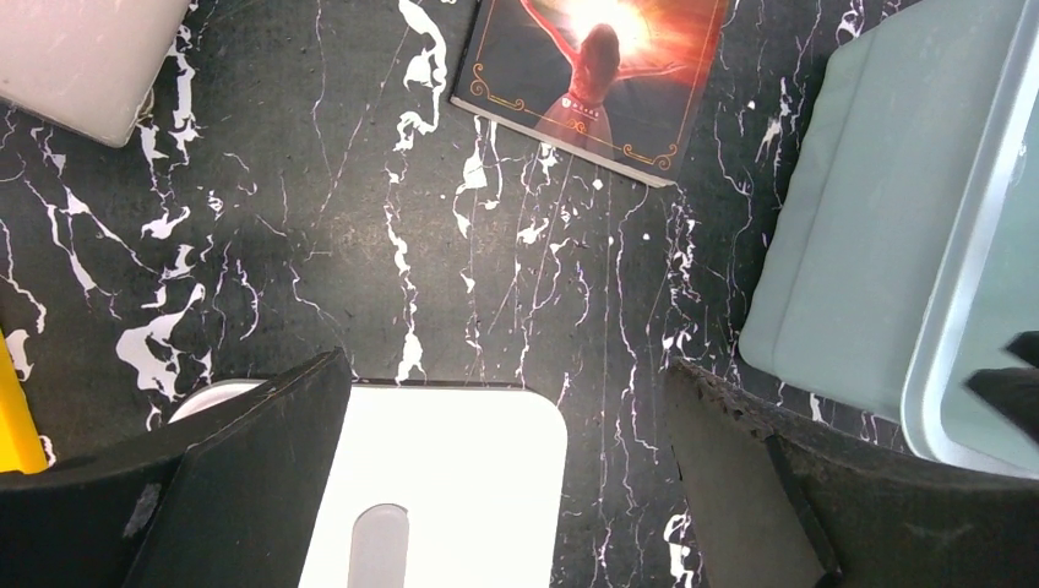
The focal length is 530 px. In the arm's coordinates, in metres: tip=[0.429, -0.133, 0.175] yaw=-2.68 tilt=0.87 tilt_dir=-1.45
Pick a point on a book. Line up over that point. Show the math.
Book: pixel (582, 70)
Going straight down, the gripper lands at: (401, 312)
Offset right in the picture ≈ 0.103 m
Offset up in the picture ≈ 0.141 m
Picture right, in the arm's axes = (cos(yaw), sin(yaw)) = (cos(-2.68), sin(-2.68)) = (-0.895, -0.445)
Picture up, in the arm's axes = (-sin(yaw), cos(yaw)) = (0.445, -0.895)
Move = offset right · picture right + offset up · picture up = 0.103 · (-0.895, -0.445) + 0.141 · (0.445, -0.895) = (-0.029, -0.172) m
Goal = tip + move = (0.429, -0.133) + (-0.029, -0.172) = (0.400, -0.305) m
Length of the move = √((-0.029)² + (-0.172)²) = 0.174 m
Lined up already (within 0.02 m)? 0.174 ≥ 0.02, so no
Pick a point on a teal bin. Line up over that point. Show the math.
Teal bin: pixel (896, 294)
Going straight down, the gripper lands at: (401, 312)
Offset right in the picture ≈ 0.239 m
Offset up in the picture ≈ 0.013 m
Picture right, in the arm's axes = (cos(yaw), sin(yaw)) = (cos(-2.68), sin(-2.68)) = (-0.895, -0.445)
Picture up, in the arm's axes = (-sin(yaw), cos(yaw)) = (0.445, -0.895)
Move = offset right · picture right + offset up · picture up = 0.239 · (-0.895, -0.445) + 0.013 · (0.445, -0.895) = (-0.208, -0.118) m
Goal = tip + move = (0.429, -0.133) + (-0.208, -0.118) = (0.221, -0.251) m
Length of the move = √((-0.208)² + (-0.118)²) = 0.239 m
Lined up already (within 0.02 m)? 0.239 ≥ 0.02, so no
